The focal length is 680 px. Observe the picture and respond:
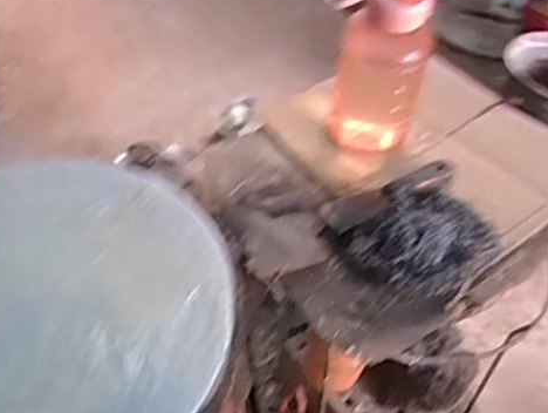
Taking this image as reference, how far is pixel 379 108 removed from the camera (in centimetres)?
88.7

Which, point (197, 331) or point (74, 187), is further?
point (74, 187)

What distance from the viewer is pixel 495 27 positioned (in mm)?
2457

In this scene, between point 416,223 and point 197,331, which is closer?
point 197,331

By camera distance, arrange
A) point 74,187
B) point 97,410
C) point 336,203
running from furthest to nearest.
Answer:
point 336,203, point 74,187, point 97,410

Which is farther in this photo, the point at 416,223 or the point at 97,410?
the point at 416,223

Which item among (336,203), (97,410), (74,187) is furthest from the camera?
(336,203)

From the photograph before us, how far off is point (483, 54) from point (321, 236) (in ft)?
5.454

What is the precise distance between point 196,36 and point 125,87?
1.421ft

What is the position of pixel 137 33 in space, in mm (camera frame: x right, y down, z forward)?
(-467, -583, 2408)

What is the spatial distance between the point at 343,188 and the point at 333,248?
109 mm

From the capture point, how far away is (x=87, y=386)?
1.879 ft

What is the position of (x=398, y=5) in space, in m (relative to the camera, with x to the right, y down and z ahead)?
(0.142, -0.225, 0.794)

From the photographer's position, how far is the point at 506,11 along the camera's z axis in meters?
2.474

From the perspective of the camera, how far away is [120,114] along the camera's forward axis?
2085 mm

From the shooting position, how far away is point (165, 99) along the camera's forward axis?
2154 millimetres

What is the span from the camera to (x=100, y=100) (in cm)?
206.6

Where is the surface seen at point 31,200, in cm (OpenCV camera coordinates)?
(-25.0, -0.4, 70.9)

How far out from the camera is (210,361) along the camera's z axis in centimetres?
59.0

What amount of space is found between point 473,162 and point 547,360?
33.45 inches

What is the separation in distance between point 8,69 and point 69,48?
1.234 feet

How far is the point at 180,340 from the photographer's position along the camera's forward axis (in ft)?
1.977

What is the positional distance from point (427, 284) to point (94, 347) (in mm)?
368
